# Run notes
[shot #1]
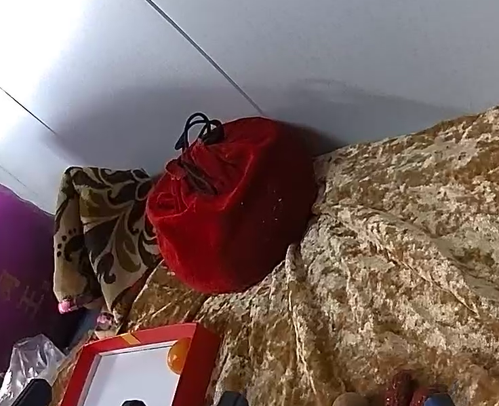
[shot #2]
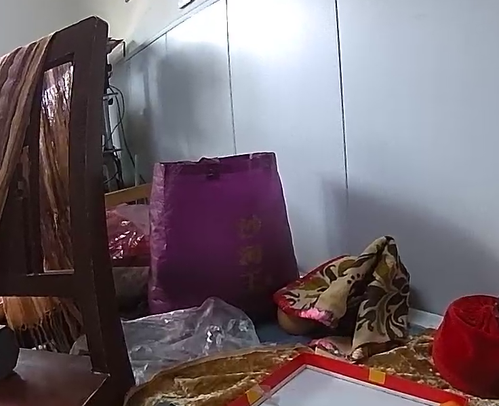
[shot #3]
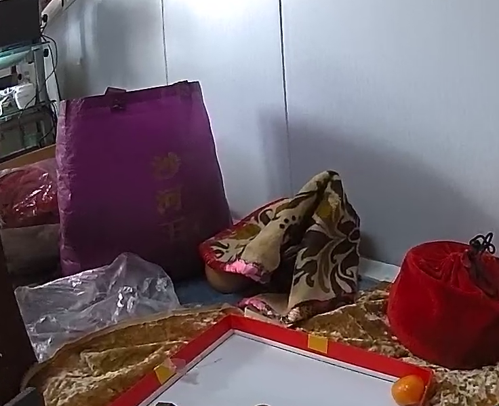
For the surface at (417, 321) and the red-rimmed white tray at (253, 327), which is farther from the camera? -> the red-rimmed white tray at (253, 327)
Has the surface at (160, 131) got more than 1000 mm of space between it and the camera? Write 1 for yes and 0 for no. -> 0
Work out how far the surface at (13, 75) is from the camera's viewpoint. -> ~1281 mm
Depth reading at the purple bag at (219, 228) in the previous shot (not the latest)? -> ~672 mm
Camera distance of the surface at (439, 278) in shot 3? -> ~430 mm
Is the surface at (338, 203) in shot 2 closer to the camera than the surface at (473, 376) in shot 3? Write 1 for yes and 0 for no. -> 0
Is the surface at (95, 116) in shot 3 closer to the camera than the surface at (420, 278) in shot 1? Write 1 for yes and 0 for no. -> 0
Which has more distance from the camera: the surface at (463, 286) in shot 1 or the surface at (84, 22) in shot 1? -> the surface at (84, 22) in shot 1
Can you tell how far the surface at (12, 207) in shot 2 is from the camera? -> ~566 mm
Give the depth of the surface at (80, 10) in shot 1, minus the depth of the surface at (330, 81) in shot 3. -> -232 mm
